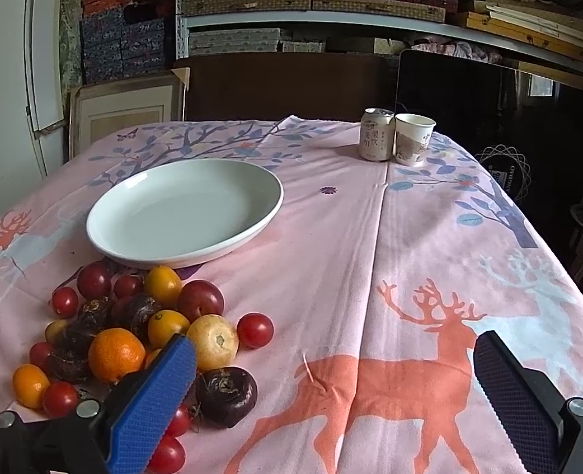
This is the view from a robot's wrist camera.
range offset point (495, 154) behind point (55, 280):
86 centimeters.
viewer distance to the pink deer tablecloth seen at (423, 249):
37 centimeters.
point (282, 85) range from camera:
131 centimeters.
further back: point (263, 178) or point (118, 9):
Point (118, 9).
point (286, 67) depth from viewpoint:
128 centimeters.
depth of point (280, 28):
129 centimeters.
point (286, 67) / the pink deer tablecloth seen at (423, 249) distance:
115 centimeters.
